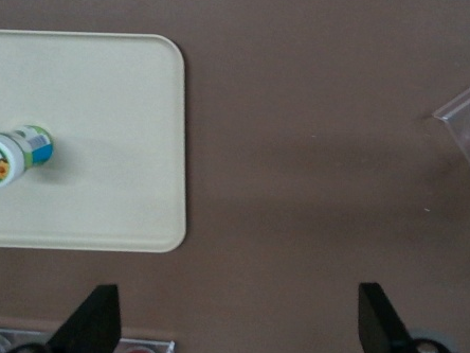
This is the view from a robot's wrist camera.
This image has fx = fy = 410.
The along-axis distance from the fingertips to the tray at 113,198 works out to 350 mm.
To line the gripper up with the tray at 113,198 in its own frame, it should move 183 mm to the left and 58 mm down.
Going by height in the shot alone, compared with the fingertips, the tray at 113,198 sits higher.
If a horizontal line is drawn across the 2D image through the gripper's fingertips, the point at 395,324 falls below it.
